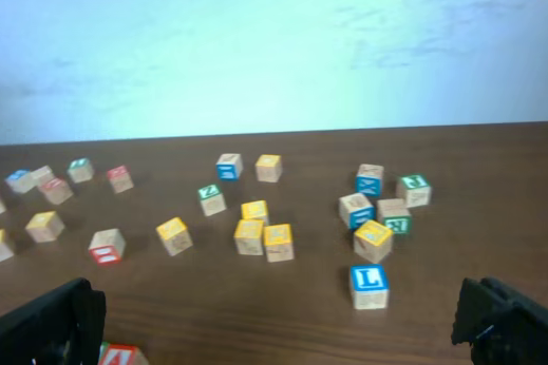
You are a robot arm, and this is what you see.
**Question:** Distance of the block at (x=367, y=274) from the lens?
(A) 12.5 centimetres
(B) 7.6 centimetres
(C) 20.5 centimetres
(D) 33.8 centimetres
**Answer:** D

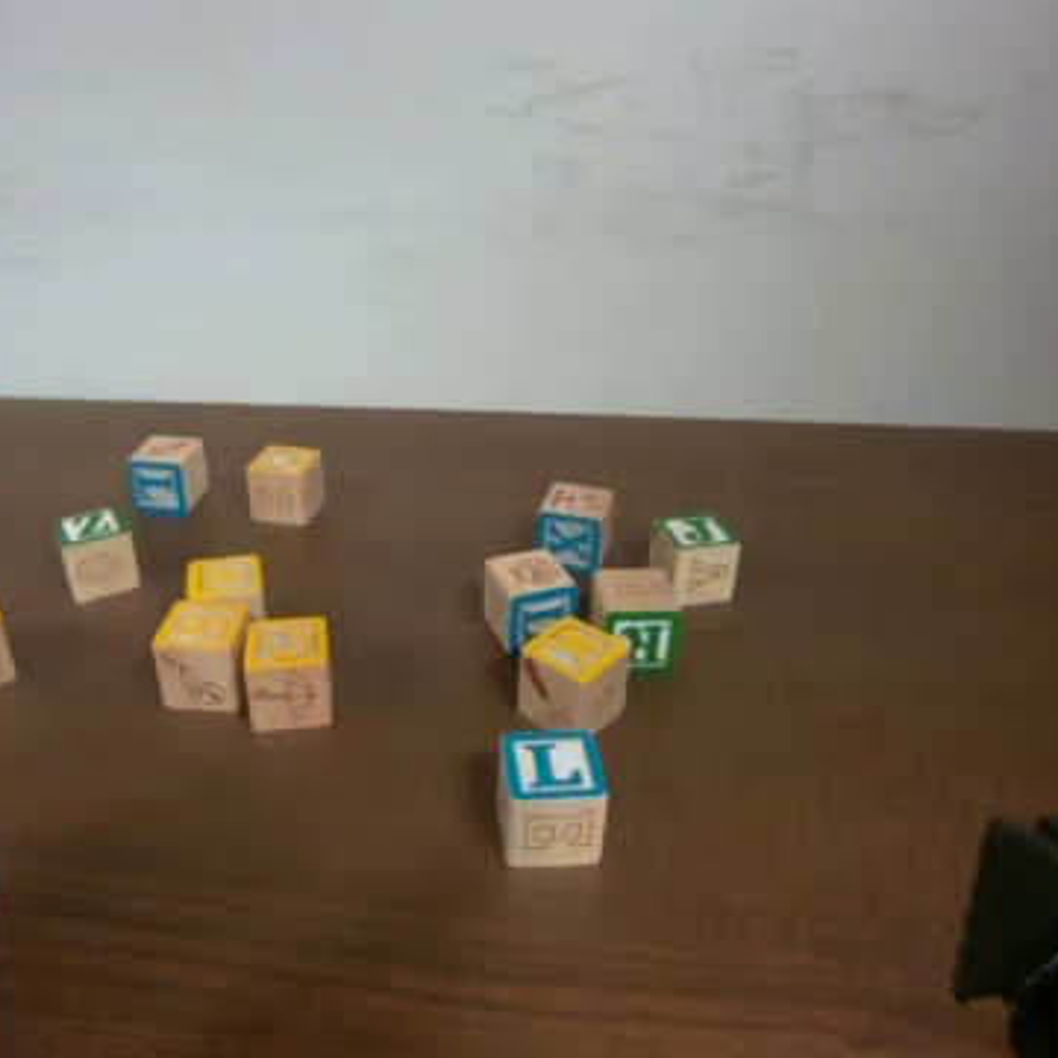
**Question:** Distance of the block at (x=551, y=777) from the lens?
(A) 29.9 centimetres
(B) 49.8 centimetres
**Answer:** A

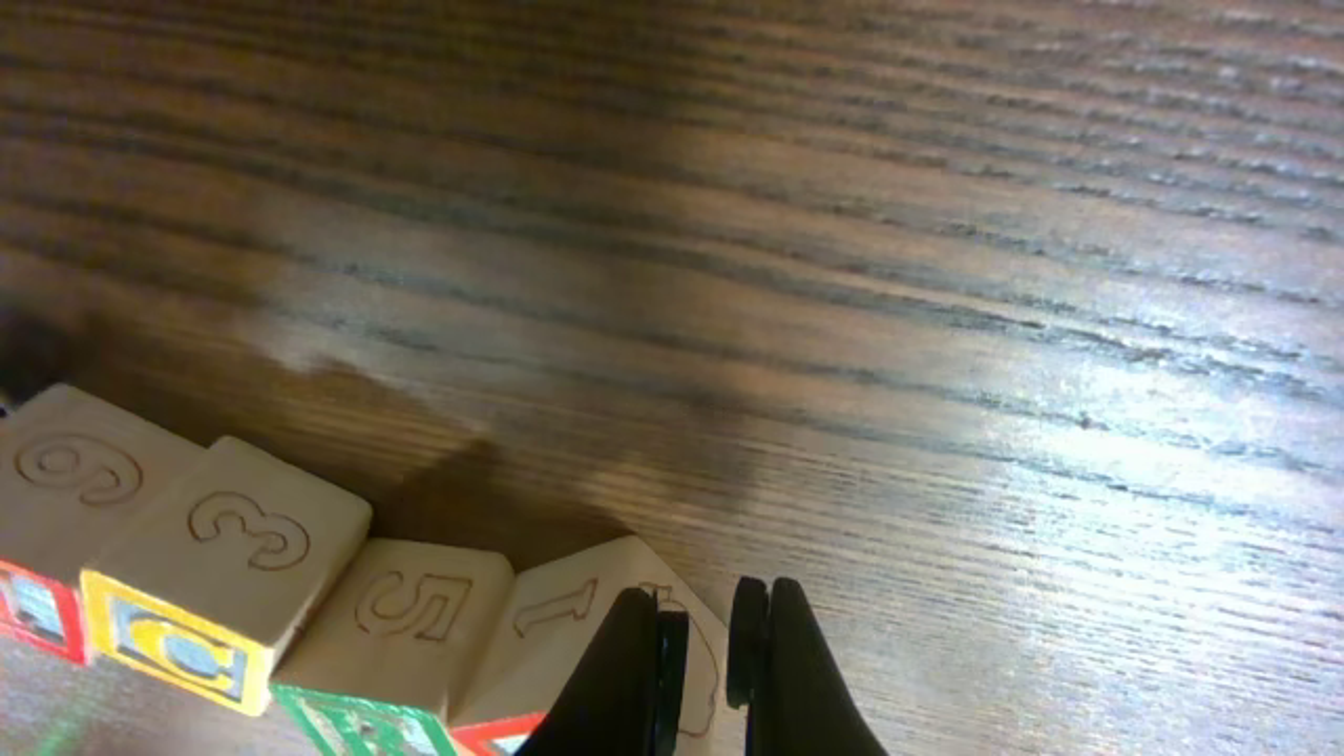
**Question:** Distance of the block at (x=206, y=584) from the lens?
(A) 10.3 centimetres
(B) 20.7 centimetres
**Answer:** A

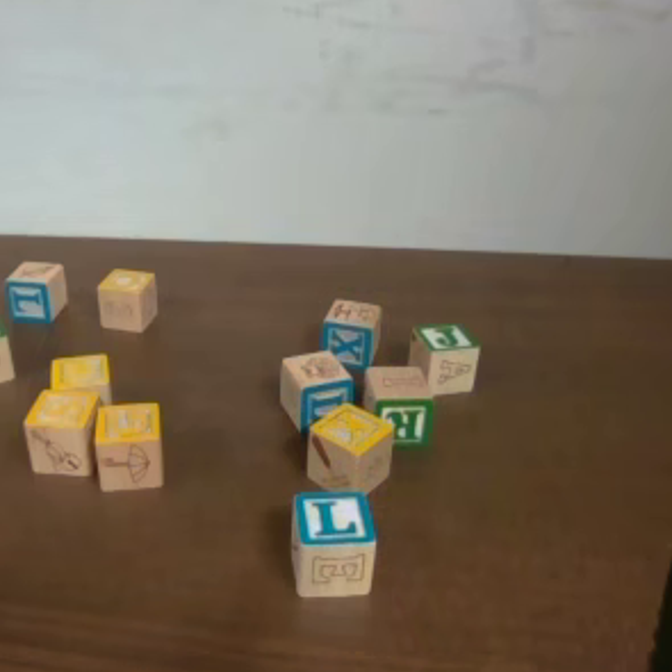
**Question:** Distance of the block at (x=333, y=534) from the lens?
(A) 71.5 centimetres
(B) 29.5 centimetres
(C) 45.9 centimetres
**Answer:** B

